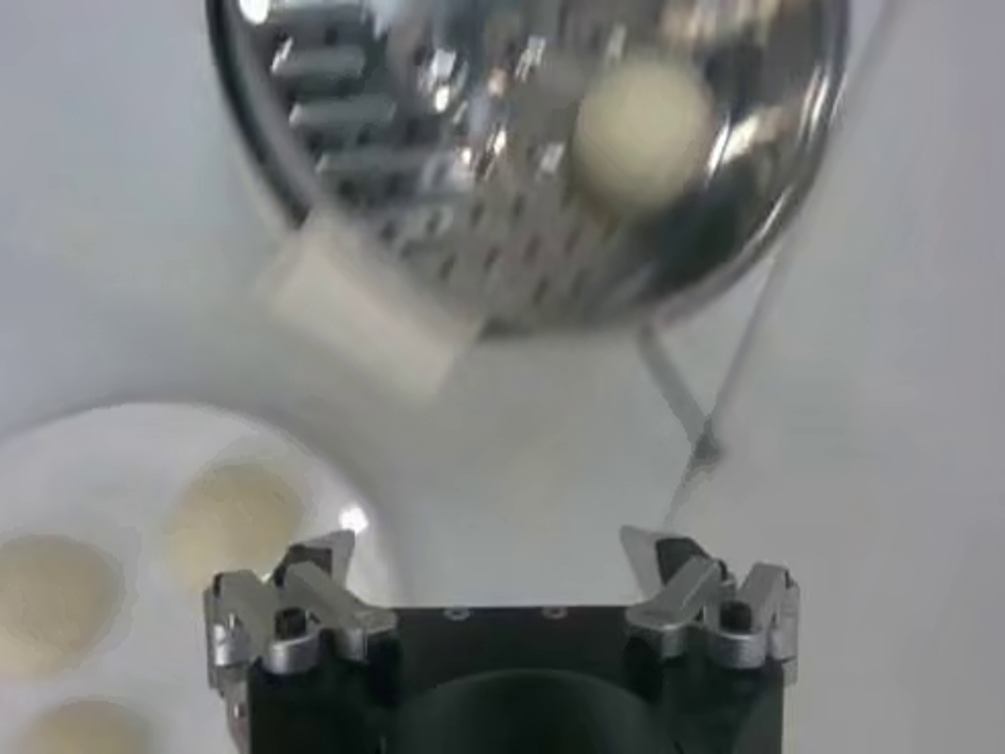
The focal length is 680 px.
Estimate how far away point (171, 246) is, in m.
0.428
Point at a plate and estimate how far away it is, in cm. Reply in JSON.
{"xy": [87, 480], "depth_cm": 41.5}
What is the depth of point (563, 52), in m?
0.355
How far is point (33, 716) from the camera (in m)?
0.417
